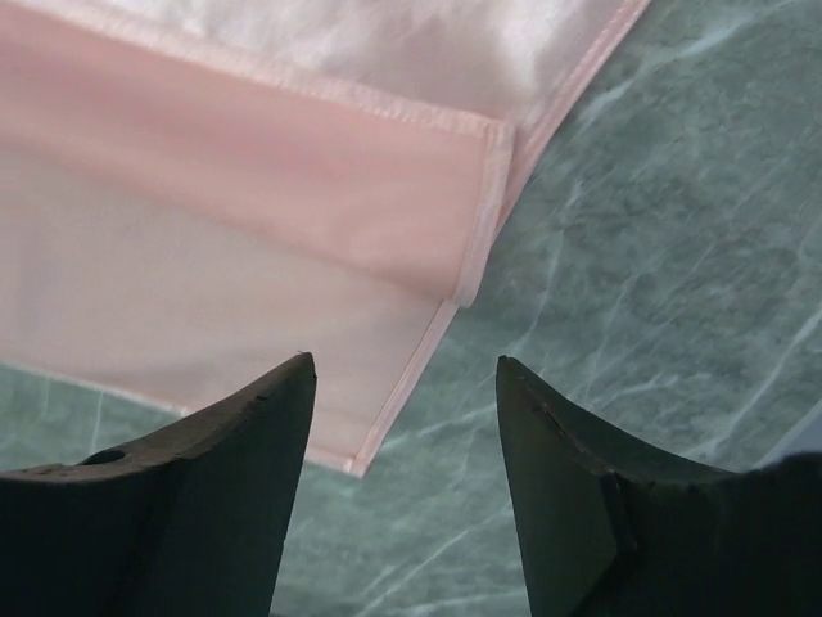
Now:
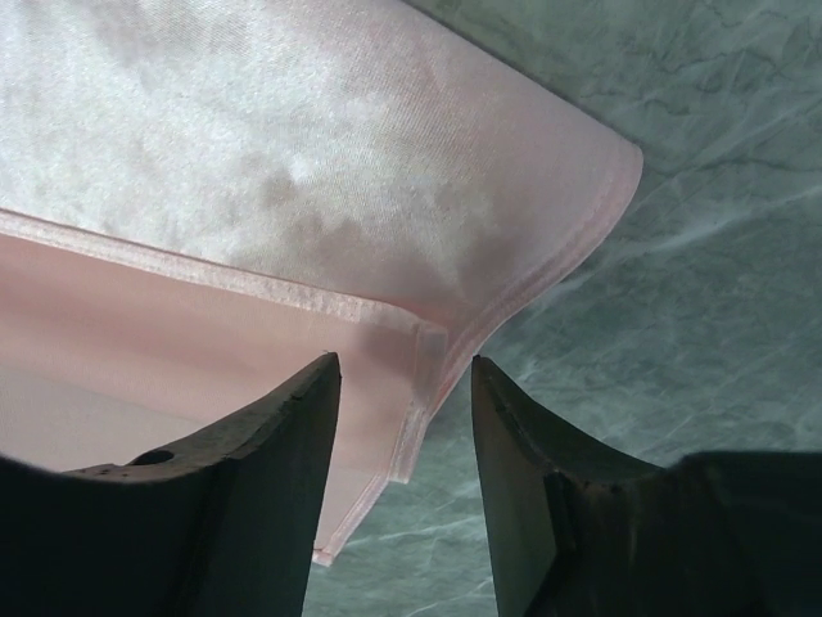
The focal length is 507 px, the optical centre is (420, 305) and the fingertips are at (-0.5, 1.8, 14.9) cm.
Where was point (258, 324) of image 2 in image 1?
[340, 128]
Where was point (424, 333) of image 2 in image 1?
[494, 136]
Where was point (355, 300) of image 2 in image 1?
[430, 106]
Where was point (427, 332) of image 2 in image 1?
[496, 134]
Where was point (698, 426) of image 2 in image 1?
[718, 256]
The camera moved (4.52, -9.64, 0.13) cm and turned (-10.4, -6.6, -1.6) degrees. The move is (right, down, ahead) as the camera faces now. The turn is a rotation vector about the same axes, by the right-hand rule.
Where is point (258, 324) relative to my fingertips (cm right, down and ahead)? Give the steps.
In image 1: (340, 128)
Lens distortion: small
With the camera's turn undone = (340, 128) rotated by (10.4, 6.6, 1.6) degrees = (402, 18)
Shift in y = 18 - 324 = -306 px
Pixels from centre = 18 - 305 = -287 px
Depth = (focal length * move down - pixels from centre * move ahead) / shift = (507 * (-9.64) - (-287) * 0.13) / (-306) = (-4887.48 - (-37.31)) / (-306) = -4850.17 / (-306) = 15.9 cm
Right of the camera = (x - centre x) * depth / focal length = (258 - 420) * 15.9 / 507 = -5.1 cm
Down from the camera = (y - centre y) * depth / focal length = (324 - 305) * 15.9 / 507 = 0.6 cm
Offset = (right, down, depth) - fingertips = (-5.1, 0.6, 15.9) - (-0.5, 1.8, 14.9) = (-4.6, -1.2, 1.0) cm
Is that point where the fingertips would close? maybe
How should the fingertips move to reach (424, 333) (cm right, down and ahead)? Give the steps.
In image 1: (494, 136)
Lens distortion: small
With the camera's turn undone = (494, 136) rotated by (10.4, 6.6, 1.6) degrees = (571, 23)
Shift in y = 23 - 333 = -310 px
Pixels from centre = 23 - 305 = -282 px
Depth = (focal length * move down - pixels from centre * move ahead) / shift = (507 * (-9.64) - (-282) * 0.13) / (-310) = (-4887.48 - (-36.66)) / (-310) = -4850.82 / (-310) = 15.6 cm
Right of the camera = (x - centre x) * depth / focal length = (424 - 420) * 15.6 / 507 = 0.1 cm
Down from the camera = (y - centre y) * depth / focal length = (333 - 305) * 15.6 / 507 = 0.9 cm
Offset = (right, down, depth) - fingertips = (0.1, 0.9, 15.6) - (-0.5, 1.8, 14.9) = (0.6, -0.9, 0.7) cm
Is that point where the fingertips would close? maybe
